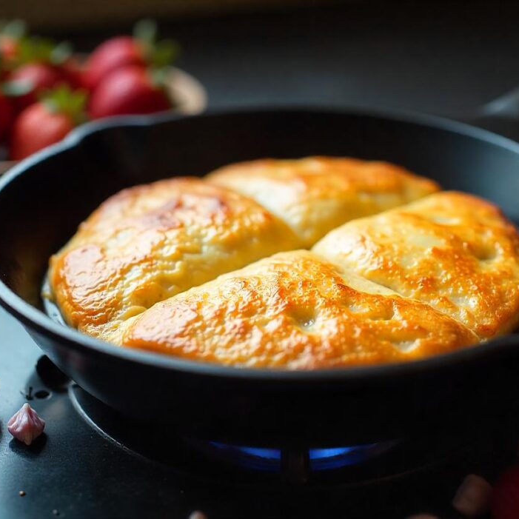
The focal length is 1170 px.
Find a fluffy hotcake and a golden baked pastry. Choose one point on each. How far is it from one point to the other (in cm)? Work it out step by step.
Fluffy hotcake: pixel (293, 320), depth ~ 41.6 cm
Golden baked pastry: pixel (291, 293), depth ~ 42.5 cm
Difference across the image ~ 0.9 cm
Depth difference = 42.5 - 41.6 = 0.9 cm
Total distance = sqrt(difference across the image**2 + depth difference**2) = sqrt(0.9**2 + 0.9**2) = 1.3 cm
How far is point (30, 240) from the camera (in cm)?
49.5
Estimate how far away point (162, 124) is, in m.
0.557
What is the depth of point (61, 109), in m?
0.632
